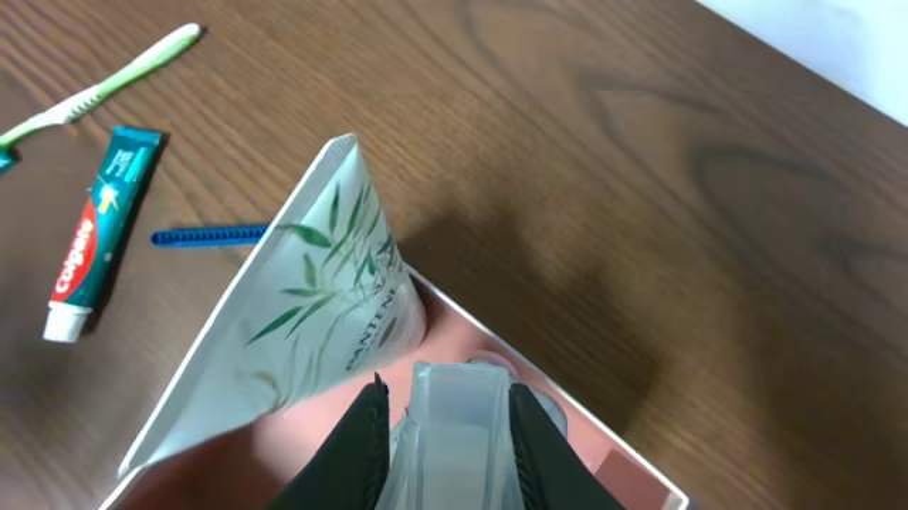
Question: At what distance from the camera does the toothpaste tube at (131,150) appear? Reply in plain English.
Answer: About 12.1 inches from the camera.

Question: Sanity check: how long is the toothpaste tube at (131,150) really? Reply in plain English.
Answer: Best guess, 5.7 inches.

